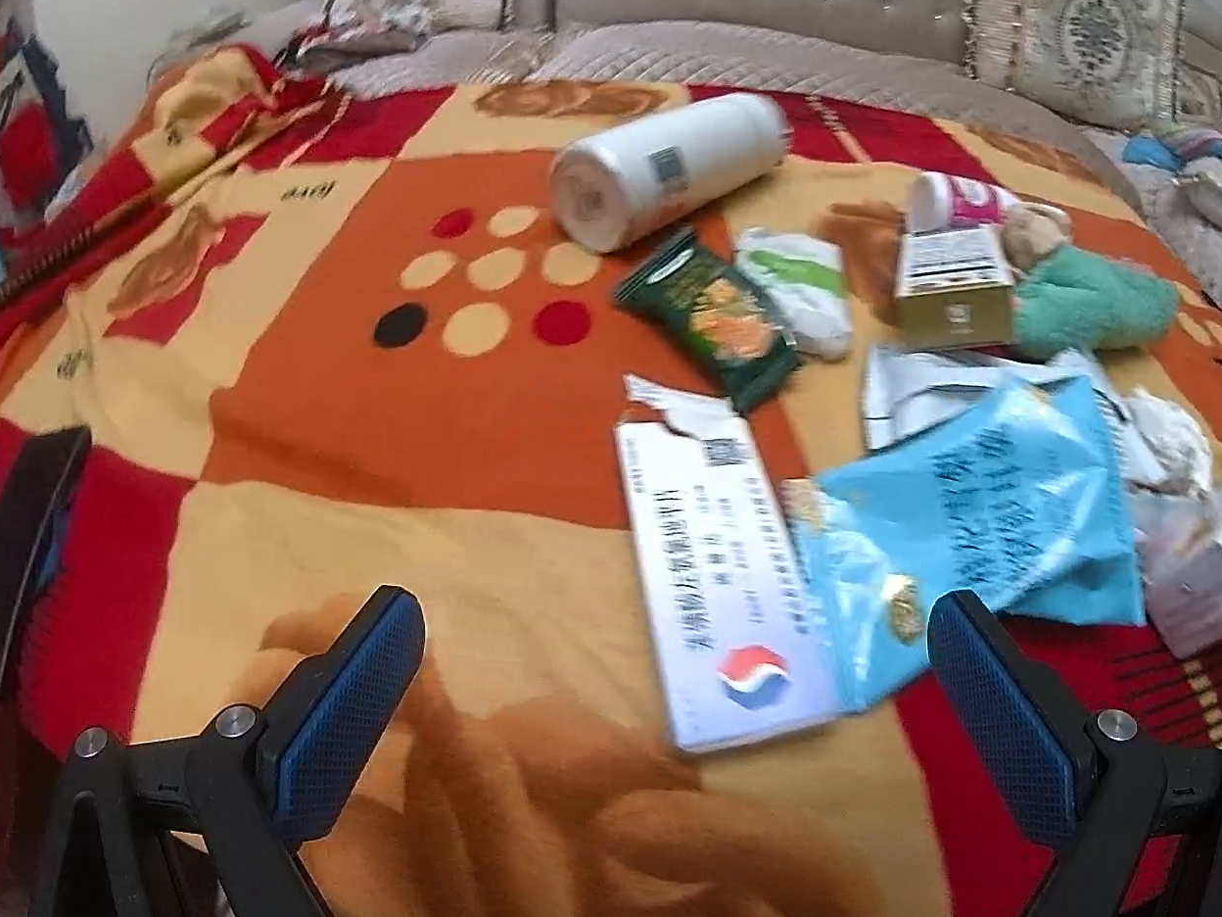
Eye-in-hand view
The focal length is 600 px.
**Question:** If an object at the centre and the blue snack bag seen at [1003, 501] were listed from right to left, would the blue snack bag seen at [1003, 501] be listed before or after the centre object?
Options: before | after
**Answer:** before

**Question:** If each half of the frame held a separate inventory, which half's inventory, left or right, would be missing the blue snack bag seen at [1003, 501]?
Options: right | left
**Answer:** left

